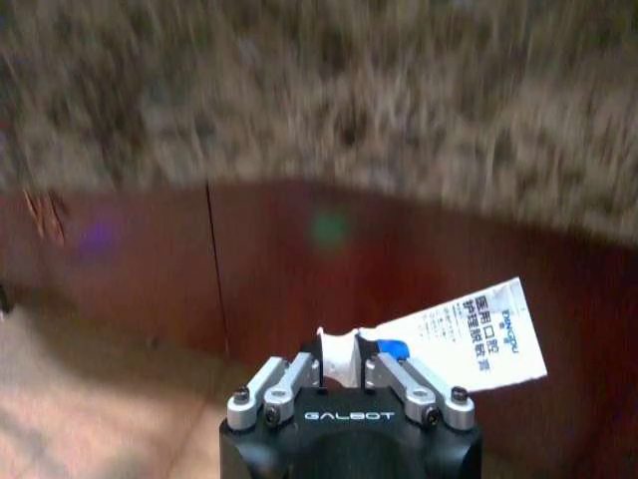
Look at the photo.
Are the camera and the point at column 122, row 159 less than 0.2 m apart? no
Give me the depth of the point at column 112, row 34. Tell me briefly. Looks like 0.323 m.
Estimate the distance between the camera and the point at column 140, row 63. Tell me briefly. The depth is 0.342 m.
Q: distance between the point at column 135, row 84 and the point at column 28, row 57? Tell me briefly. Roughly 0.091 m in a straight line.
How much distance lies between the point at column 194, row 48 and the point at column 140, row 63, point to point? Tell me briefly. Roughly 0.058 m in a straight line.
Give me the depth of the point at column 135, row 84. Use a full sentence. The camera is 0.351 m from the point at column 135, row 84.
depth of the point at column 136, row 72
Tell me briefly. I'd say 0.345 m.
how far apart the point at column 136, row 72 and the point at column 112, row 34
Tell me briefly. Looks like 0.032 m.
